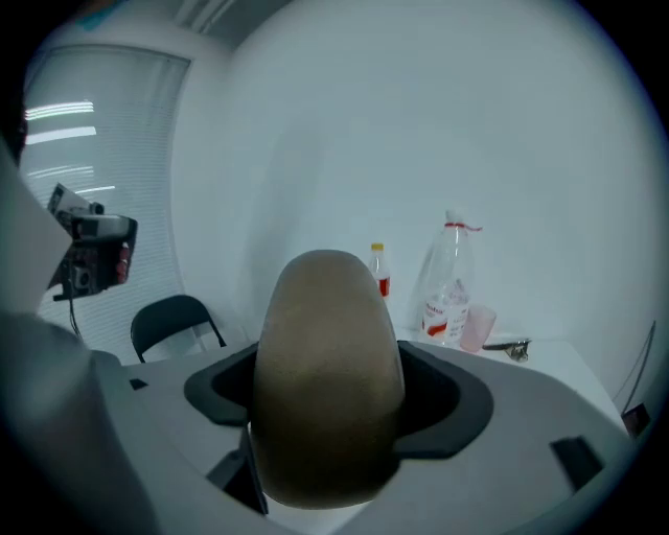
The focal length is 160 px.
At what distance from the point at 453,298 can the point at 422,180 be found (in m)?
0.29

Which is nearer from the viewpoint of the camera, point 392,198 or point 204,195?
point 392,198

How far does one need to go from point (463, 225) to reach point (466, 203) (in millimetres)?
119

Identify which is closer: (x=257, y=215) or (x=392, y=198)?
(x=392, y=198)

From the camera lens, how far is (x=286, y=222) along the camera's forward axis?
561mm

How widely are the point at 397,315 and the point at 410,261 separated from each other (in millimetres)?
168

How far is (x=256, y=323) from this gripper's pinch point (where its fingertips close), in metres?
0.85

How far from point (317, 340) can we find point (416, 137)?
0.48 m

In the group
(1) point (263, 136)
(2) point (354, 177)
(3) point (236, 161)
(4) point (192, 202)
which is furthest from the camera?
(4) point (192, 202)

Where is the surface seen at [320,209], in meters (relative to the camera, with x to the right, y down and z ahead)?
(-0.046, -0.178, 0.491)

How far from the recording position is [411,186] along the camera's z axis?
13.93 inches

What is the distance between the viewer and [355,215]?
44.3 cm

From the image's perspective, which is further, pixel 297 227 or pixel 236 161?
pixel 236 161

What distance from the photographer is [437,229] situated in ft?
1.14

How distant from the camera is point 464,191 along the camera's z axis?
0.29 meters

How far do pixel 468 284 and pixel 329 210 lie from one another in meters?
0.42

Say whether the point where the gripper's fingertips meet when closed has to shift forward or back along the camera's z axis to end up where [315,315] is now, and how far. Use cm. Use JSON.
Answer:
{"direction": "back", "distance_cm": 3.0}

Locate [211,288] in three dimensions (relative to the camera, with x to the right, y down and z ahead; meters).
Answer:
(-0.741, 0.146, 0.805)

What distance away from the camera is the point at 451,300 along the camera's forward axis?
28.3 cm

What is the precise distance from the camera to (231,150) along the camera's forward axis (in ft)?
2.09

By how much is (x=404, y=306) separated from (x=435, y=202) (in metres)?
0.30

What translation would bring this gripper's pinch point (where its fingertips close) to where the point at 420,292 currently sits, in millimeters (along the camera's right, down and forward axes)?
(244, 23, 295)

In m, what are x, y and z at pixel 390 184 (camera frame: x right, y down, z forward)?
(0.146, -0.211, 0.377)

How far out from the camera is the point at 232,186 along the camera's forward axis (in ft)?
2.22

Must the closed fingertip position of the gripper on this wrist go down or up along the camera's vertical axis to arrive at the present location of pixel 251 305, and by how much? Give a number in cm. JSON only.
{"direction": "down", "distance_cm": 16.4}

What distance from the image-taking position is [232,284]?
32.16 inches

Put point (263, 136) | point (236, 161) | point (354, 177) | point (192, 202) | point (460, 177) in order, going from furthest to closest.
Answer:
point (192, 202) → point (236, 161) → point (263, 136) → point (354, 177) → point (460, 177)
